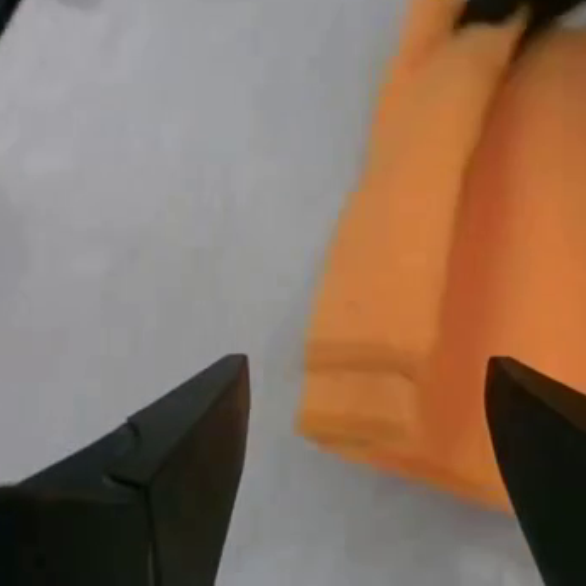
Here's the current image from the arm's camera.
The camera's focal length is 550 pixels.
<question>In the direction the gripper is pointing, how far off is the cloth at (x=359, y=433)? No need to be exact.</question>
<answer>1 in.</answer>
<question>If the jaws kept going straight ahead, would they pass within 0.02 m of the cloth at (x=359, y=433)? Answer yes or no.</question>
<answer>No.</answer>
